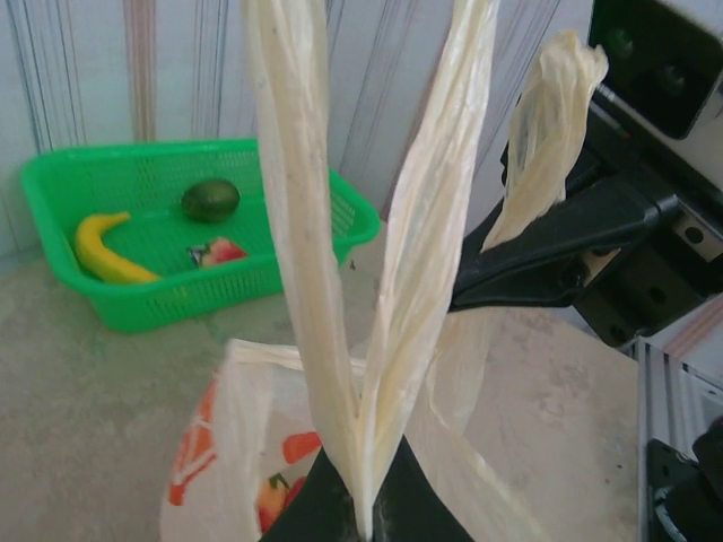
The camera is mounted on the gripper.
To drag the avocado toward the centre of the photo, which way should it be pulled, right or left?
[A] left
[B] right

[B]

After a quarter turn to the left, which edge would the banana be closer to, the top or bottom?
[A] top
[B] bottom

[B]

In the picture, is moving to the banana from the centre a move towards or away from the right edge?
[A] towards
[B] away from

[B]

